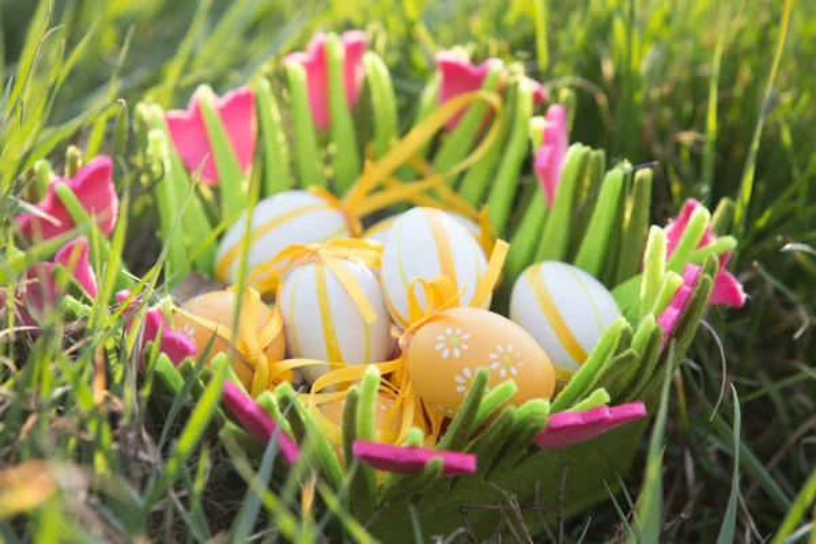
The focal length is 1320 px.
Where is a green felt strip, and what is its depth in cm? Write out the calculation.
Location: (181, 189)
Endpoints: (153, 105), (211, 274)
Size in pixels = √((211 − 153)² + (274 − 105)²) = 179 px
Actual size ≈ 8.2 cm
Depth = focal length × actual size ÷ size in pixels = 1320 × 8.2 ÷ 179 = 60.5 cm
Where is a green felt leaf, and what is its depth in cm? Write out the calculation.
Location: (340, 117)
Endpoints: (332, 33), (347, 189)
Size in pixels = √((347 − 332)² + (189 − 33)²) = 157 px
Actual size ≈ 7.9 cm
Depth = focal length × actual size ÷ size in pixels = 1320 × 7.9 ÷ 157 = 66.4 cm
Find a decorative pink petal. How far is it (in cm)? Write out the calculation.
Location: (412, 459)
Endpoints: (352, 450), (475, 465)
Size in pixels = √((475 − 352)² + (465 − 450)²) = 124 px
Actual size ≈ 4.3 cm
Depth = focal length × actual size ÷ size in pixels = 1320 × 4.3 ÷ 124 = 45.8 cm
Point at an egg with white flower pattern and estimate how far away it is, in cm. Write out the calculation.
Location: (472, 351)
Endpoints: (405, 354), (551, 363)
Size in pixels = √((551 − 405)² + (363 − 354)²) = 146 px
Actual size ≈ 5.5 cm
Depth = focal length × actual size ÷ size in pixels = 1320 × 5.5 ÷ 146 = 49.7 cm
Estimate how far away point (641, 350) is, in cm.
49.2
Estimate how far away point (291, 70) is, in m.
0.64
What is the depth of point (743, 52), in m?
0.76
